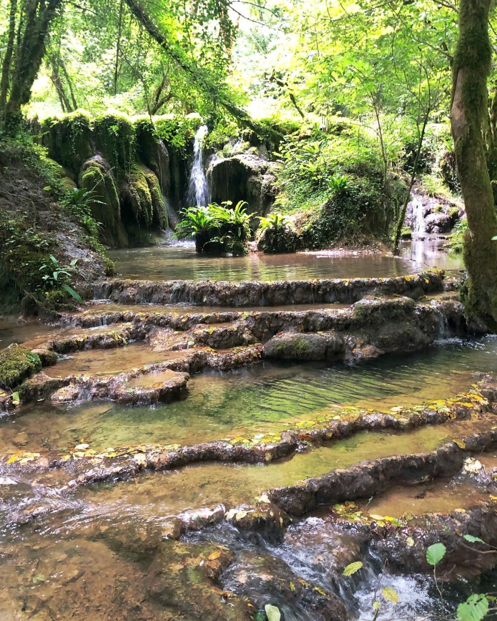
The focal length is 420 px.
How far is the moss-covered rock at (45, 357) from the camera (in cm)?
547.3
